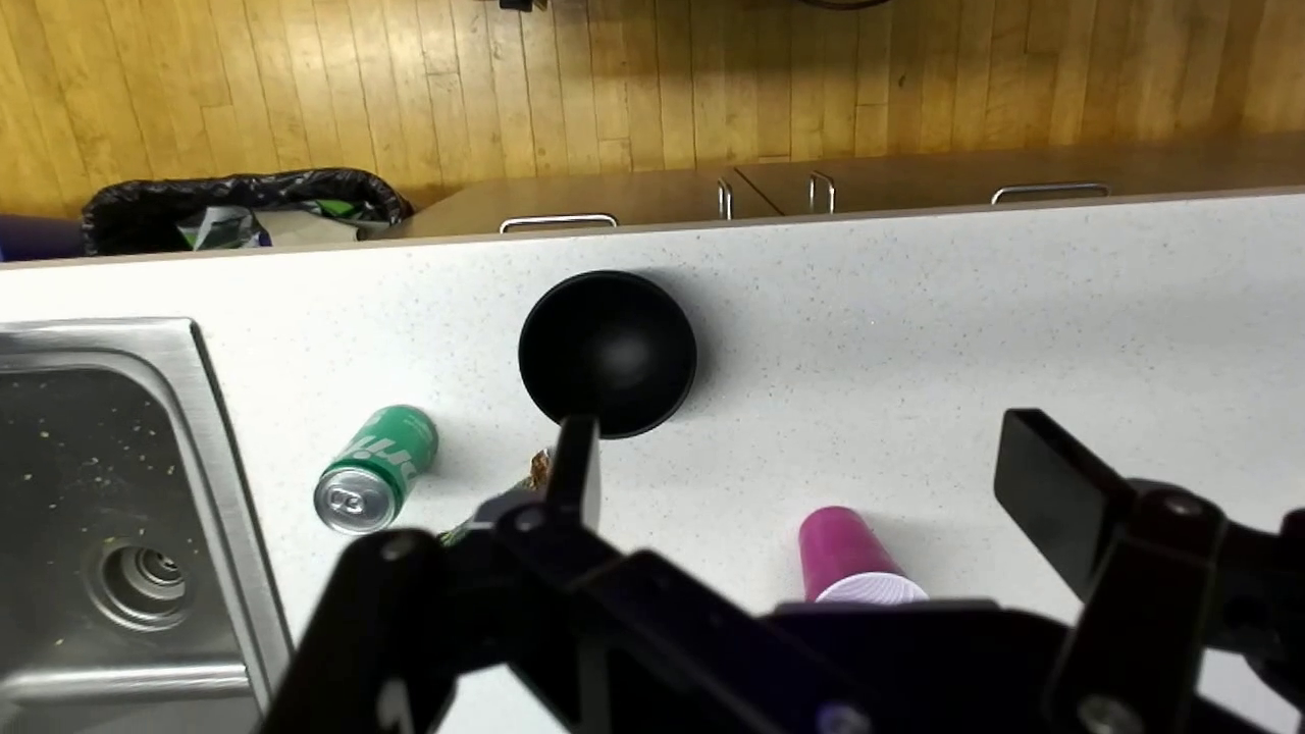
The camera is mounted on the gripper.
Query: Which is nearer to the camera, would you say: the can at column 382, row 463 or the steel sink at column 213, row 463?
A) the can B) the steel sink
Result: A
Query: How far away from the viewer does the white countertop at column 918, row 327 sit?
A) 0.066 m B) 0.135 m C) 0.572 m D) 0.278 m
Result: C
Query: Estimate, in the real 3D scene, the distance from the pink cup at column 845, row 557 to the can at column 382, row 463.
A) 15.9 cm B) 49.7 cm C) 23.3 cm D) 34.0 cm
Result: D
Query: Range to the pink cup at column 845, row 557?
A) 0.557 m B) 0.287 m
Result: A
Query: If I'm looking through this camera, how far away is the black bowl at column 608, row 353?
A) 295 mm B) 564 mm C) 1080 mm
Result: B
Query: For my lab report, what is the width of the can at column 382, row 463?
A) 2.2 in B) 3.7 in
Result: A
